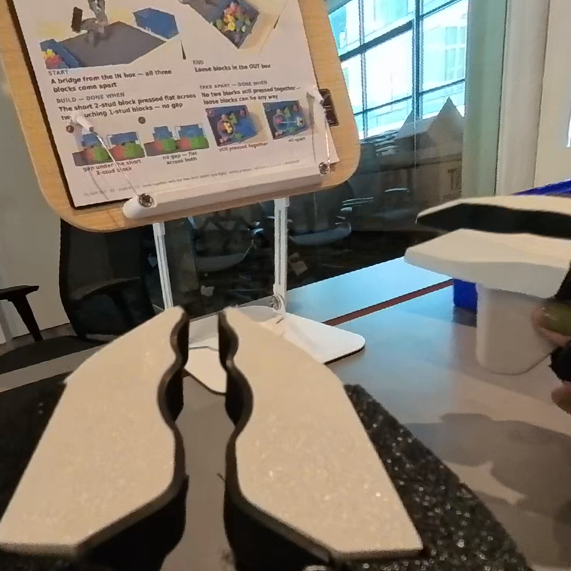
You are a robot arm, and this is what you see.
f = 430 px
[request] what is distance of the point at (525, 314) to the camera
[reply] 0.198 m or so.
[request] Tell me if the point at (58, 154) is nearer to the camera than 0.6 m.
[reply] yep
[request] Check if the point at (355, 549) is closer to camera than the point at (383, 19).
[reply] yep
